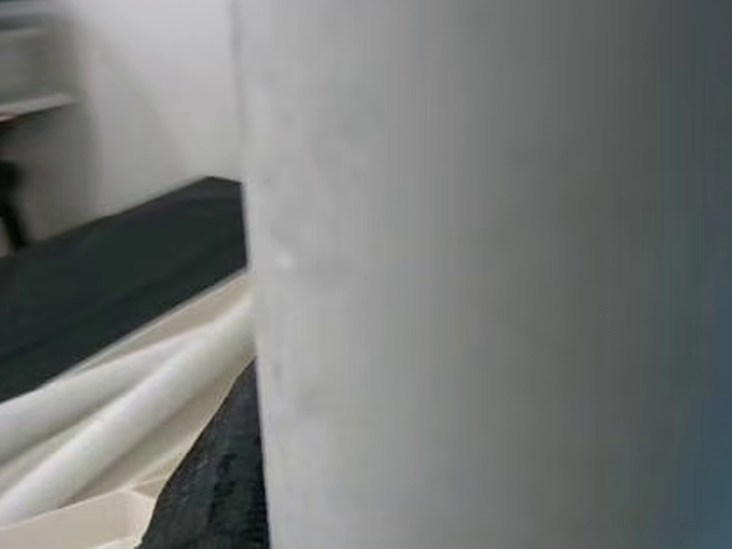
Q1. Depth of the surface at <166, 515> from the viewer?
A1. Around 2.8 in.

Q2. Depth of the surface at <192, 476> from the viewer?
A2. Around 2.8 in.

Q3. Depth of the surface at <379, 138> from the viewer?
A3. Around 1.9 in.

Q4. Depth of the surface at <150, 354> from the viewer?
A4. Around 19.0 in.

Q5. Depth of the surface at <338, 508> from the viewer?
A5. Around 2.4 in.

Q6. Depth of the surface at <694, 391> from the viewer?
A6. Around 2.0 in.

